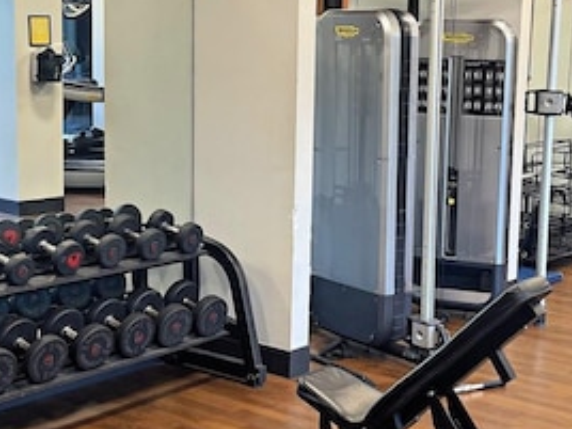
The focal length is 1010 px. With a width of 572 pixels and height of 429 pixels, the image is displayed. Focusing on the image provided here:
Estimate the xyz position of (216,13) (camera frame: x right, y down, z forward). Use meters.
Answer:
(-0.33, -0.96, 4.88)

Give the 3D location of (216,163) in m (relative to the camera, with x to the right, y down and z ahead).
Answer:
(-0.33, -0.25, 4.98)

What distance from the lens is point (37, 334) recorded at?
4.20 meters

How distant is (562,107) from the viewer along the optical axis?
18.2ft

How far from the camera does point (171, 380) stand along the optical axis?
4.85 m

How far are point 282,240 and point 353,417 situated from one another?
5.38 ft

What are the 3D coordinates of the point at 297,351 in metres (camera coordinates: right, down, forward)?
(0.06, 0.66, 4.90)

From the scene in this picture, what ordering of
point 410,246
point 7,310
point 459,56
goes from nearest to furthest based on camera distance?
point 7,310 < point 410,246 < point 459,56

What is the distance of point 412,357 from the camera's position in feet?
16.8

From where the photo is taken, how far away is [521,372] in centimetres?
505

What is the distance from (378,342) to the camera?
5146 mm

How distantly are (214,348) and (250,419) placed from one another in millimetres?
742

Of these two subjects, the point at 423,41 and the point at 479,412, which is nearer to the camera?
the point at 479,412

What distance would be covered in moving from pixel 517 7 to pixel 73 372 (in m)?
3.56

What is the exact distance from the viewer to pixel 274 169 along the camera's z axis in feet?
15.6

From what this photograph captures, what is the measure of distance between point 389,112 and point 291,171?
0.62 meters

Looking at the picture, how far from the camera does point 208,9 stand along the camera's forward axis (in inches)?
194

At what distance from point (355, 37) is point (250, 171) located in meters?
0.90

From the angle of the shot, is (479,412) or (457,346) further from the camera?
(479,412)

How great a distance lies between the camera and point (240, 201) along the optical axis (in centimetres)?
492

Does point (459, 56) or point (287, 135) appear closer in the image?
point (287, 135)

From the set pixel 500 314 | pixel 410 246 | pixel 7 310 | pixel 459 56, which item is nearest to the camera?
pixel 500 314

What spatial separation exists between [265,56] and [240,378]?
4.98 feet
